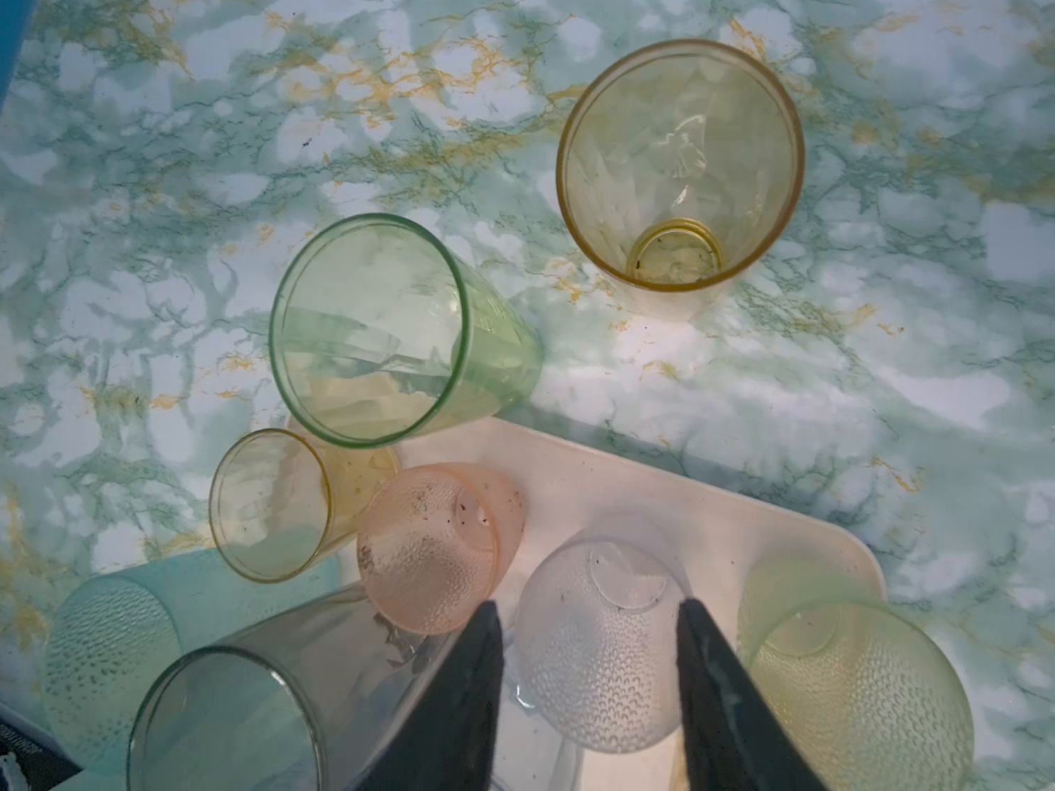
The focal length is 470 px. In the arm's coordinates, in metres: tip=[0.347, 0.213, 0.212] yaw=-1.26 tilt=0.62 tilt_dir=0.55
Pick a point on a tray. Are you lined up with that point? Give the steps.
Tray: at (725, 528)
Spot straight below the gripper: (637, 489)
Offset right in the picture ≈ 0.049 m
Offset up in the picture ≈ -0.020 m
Picture right, in the arm's axes = (cos(yaw), sin(yaw)) = (cos(-1.26), sin(-1.26)) = (0.306, -0.952)
Picture up, in the arm's axes = (-sin(yaw), cos(yaw)) = (0.952, 0.306)
Move = offset right × picture right + offset up × picture up = 0.049 × (0.306, -0.952) + (-0.020) × (0.952, 0.306) = (-0.004, -0.053) m
New position = tip + move = (0.347, 0.213) + (-0.004, -0.053) = (0.343, 0.160) m
Distance to move = √((-0.004)² + (-0.053)²) = 0.053 m
Lined up (within 0.02 m)? 0.053 ≥ 0.02, so no
